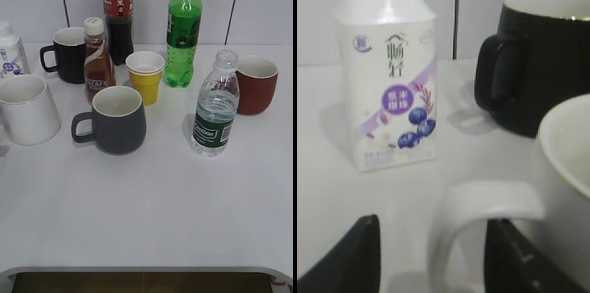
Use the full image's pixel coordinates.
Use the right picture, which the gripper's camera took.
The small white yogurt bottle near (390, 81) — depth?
8 inches
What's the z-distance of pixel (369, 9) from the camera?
8 inches
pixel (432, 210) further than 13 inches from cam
no
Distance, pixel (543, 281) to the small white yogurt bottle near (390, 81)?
6 inches
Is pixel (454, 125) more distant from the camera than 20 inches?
no
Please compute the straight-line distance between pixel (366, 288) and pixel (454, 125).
8 inches
